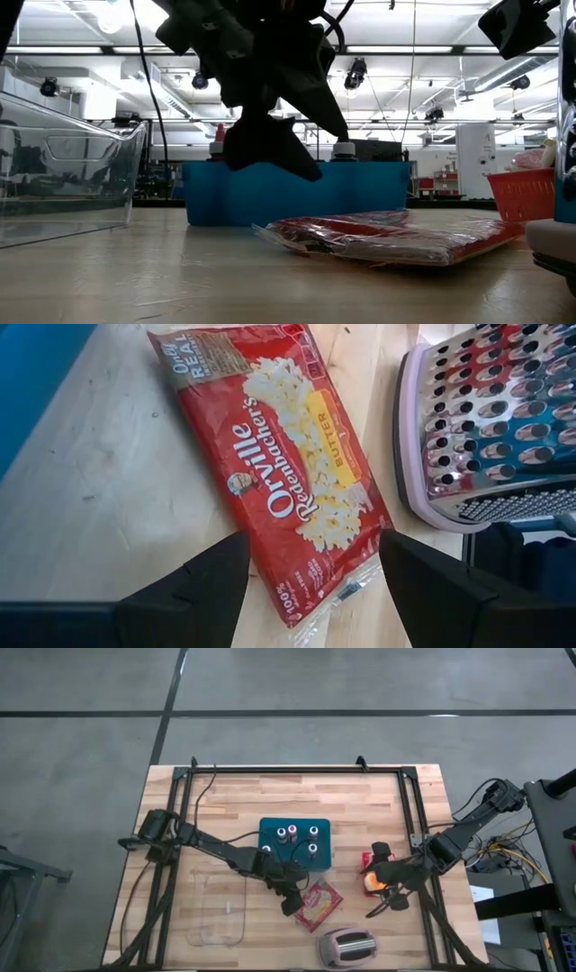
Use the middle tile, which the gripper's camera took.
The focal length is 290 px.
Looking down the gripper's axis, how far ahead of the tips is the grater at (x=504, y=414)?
7.8 centimetres
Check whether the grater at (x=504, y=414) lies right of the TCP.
Yes
